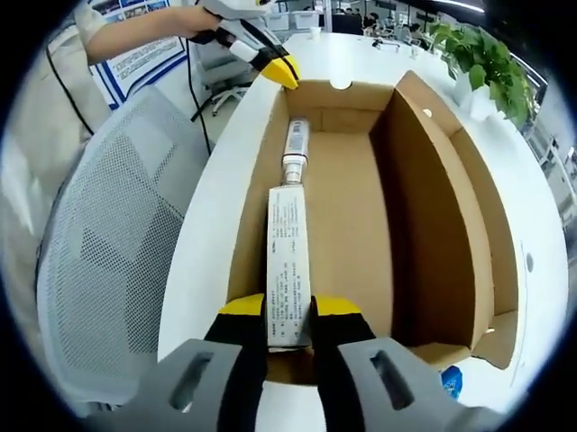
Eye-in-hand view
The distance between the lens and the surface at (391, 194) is 20.5 cm.
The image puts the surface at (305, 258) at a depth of 11.7 cm.
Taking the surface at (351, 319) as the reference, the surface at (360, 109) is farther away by 14.5 cm.
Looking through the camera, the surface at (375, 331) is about 13.9 cm away.
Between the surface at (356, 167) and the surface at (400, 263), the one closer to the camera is the surface at (400, 263).
